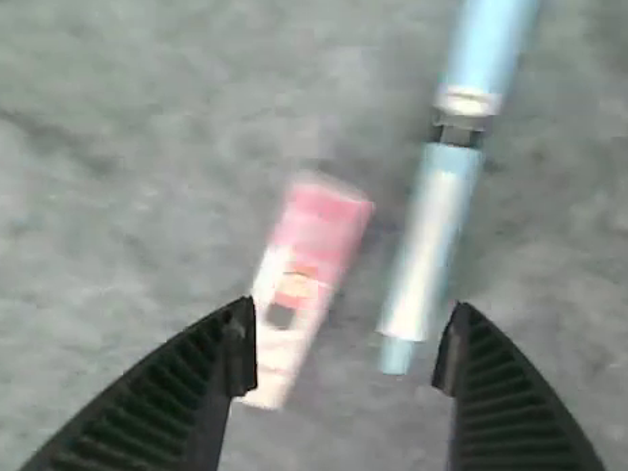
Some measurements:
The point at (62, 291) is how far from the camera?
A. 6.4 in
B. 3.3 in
A. 6.4 in
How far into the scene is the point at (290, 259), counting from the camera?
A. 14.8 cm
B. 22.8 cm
A. 14.8 cm
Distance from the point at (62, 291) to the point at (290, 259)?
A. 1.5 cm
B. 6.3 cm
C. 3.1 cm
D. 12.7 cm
B. 6.3 cm
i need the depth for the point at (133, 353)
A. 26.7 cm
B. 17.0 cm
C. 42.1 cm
B. 17.0 cm
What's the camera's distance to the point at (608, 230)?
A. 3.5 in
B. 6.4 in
B. 6.4 in
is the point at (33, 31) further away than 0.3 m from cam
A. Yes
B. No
B. No
